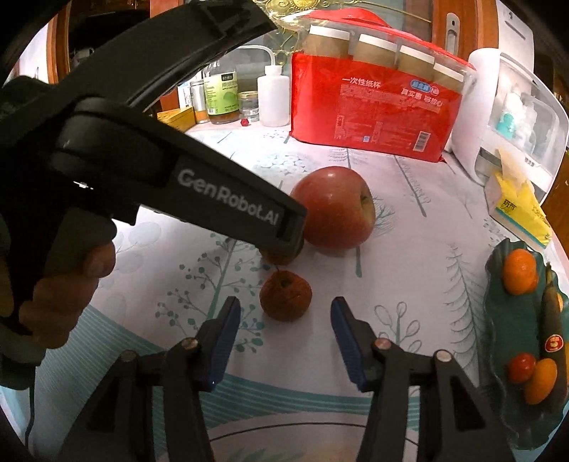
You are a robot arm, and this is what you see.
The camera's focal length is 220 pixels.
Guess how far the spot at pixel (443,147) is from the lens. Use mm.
284mm

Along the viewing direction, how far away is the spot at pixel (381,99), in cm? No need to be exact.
23cm

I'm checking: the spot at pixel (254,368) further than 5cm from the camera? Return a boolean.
true

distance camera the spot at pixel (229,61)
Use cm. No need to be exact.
32cm

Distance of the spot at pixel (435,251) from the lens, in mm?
172mm

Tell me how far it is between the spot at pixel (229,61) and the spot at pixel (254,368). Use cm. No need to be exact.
51cm

